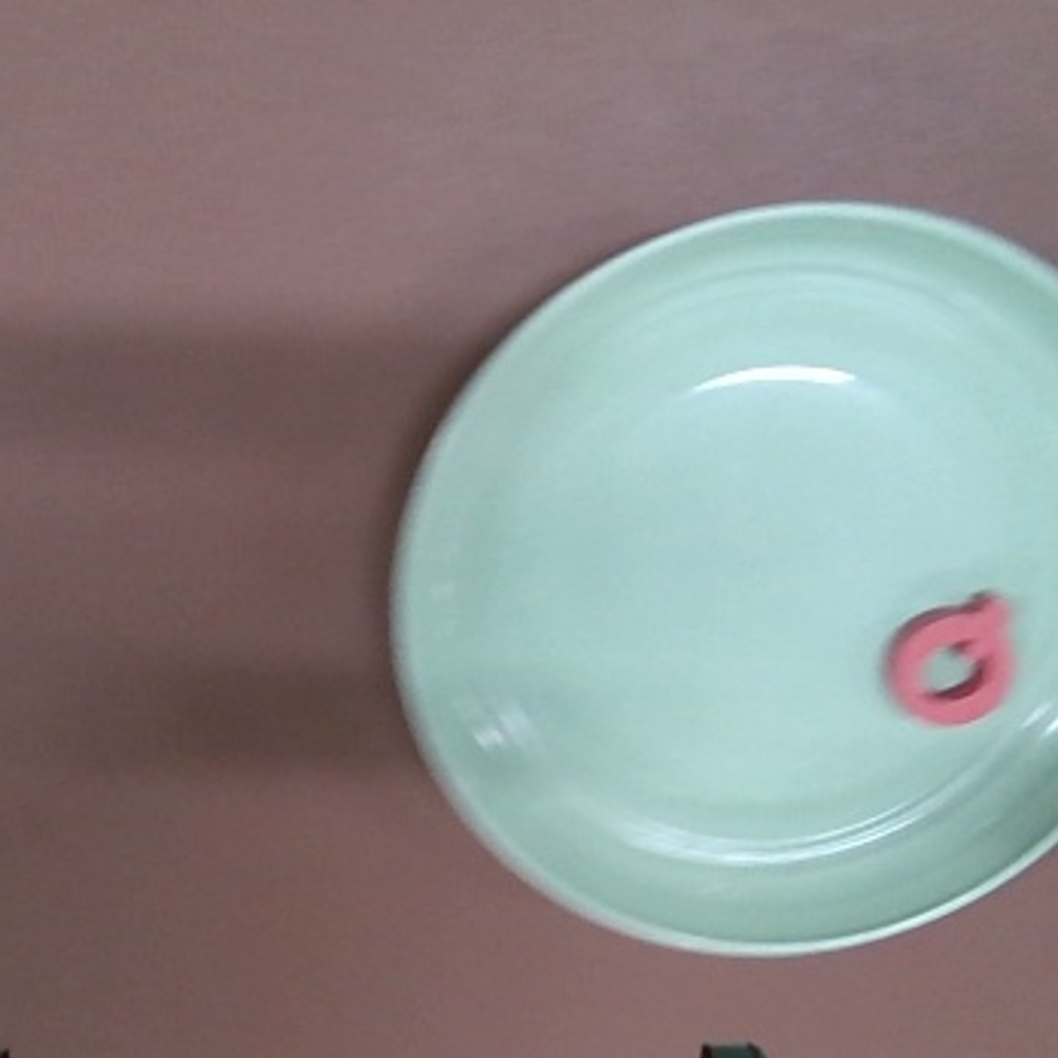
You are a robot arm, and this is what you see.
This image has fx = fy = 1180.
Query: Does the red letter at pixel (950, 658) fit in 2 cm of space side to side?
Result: No.
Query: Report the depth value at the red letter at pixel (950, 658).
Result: 31.9 cm.
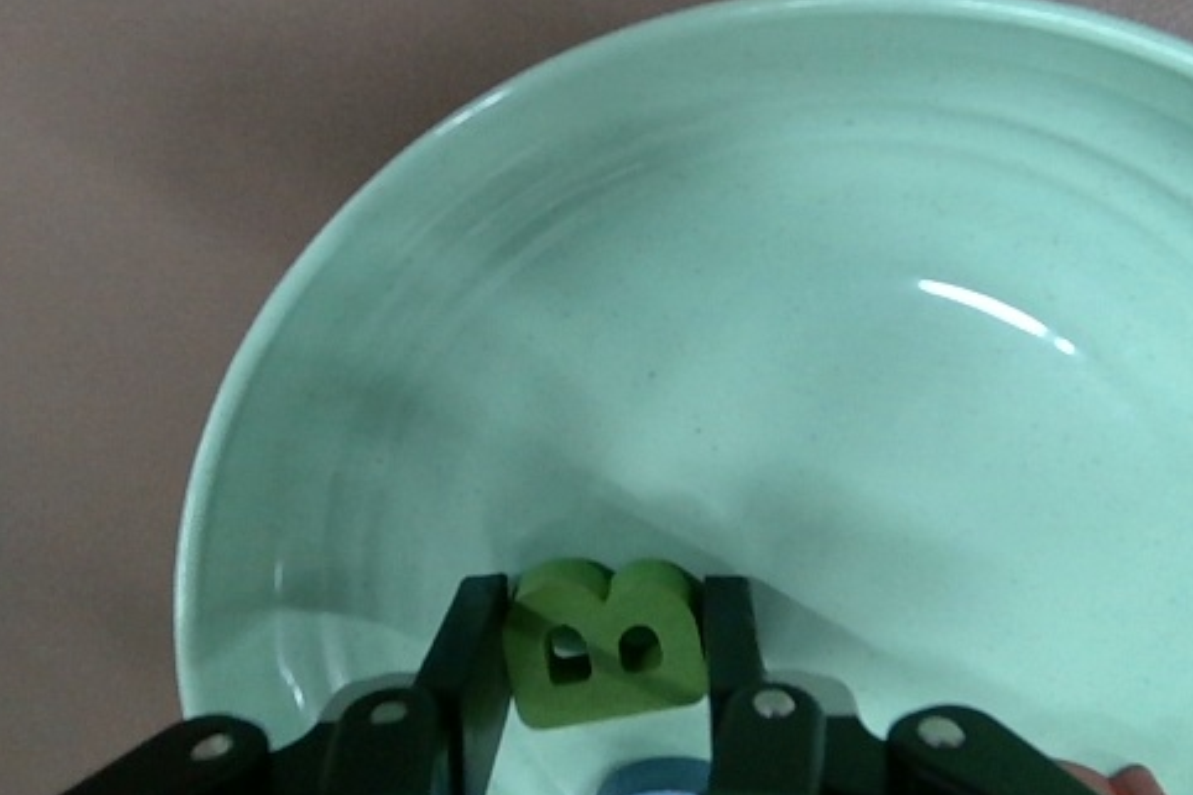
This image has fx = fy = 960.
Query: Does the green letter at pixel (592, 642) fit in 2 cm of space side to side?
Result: No.
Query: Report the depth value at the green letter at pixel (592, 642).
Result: 14.7 cm.
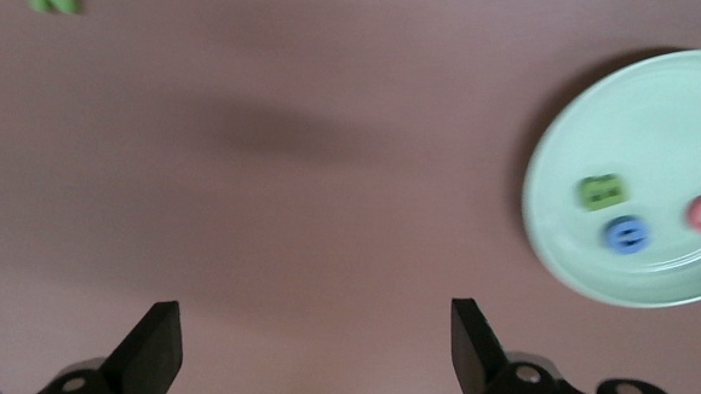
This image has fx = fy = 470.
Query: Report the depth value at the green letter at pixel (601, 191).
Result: 35.4 cm.
